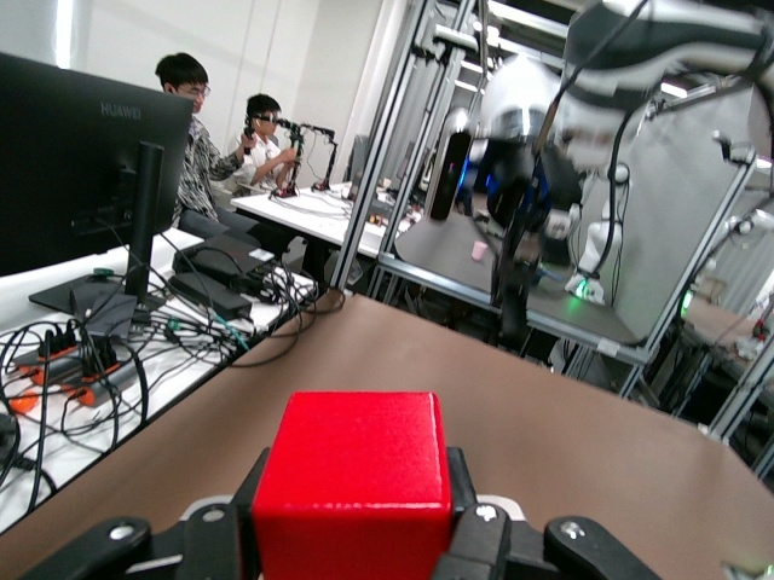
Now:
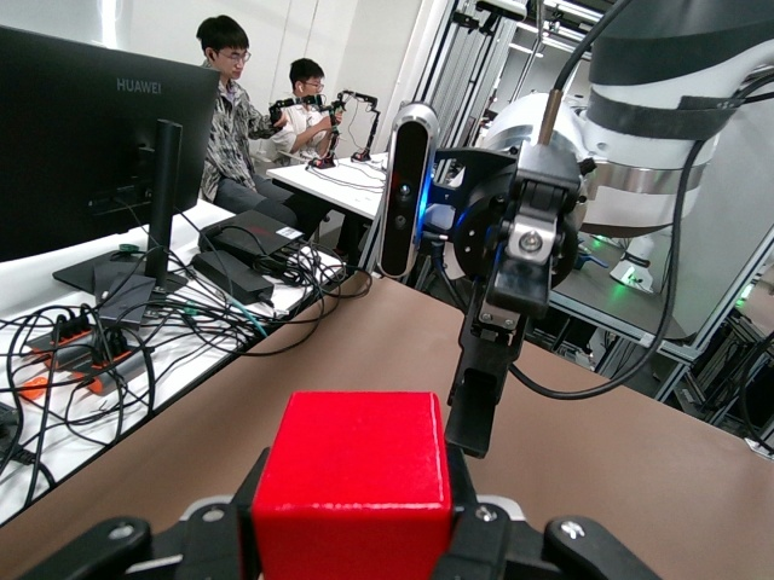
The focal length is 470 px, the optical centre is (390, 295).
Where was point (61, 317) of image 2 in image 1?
[49, 332]
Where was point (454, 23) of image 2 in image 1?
[412, 55]
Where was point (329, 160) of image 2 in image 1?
[291, 189]
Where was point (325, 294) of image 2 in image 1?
[302, 310]
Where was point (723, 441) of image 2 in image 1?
[680, 430]
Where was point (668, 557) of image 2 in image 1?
[641, 529]
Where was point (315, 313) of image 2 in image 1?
[293, 327]
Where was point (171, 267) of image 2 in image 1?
[149, 288]
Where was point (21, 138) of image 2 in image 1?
[10, 157]
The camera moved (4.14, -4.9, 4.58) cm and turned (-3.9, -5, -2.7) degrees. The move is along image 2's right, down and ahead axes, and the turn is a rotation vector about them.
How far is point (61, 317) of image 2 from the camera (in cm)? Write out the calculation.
In image 1: (49, 332)
Lens distortion: small
With the camera's turn undone = (49, 332) rotated by (3.9, 5, 2.7) degrees = (108, 285)
Disparity in x = 108 - 61 = 47 px
Pixels from centre = 108 - 390 = -282 px
Depth = (focal length * move right - pixels from centre * move ahead) / disparity = (470 * 4.14 - (-282) * 4.58) / 47 = (1945.8 - (-1291.56)) / 47 = 3237.36 / 47 = 68.9 cm
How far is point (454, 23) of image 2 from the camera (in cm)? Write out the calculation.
In image 1: (412, 55)
Lens distortion: small
With the camera's turn undone = (412, 55) rotated by (3.9, 5, 2.7) degrees = (468, 13)
Disparity in x = 468 - 454 = 14 px
Pixels from centre = 468 - 390 = 78 px
Depth = (focal length * move right - pixels from centre * move ahead) / disparity = (470 * 4.14 - 78 * 4.58) / 14 = (1945.8 - 357.24) / 14 = 1588.56 / 14 = 113.5 cm
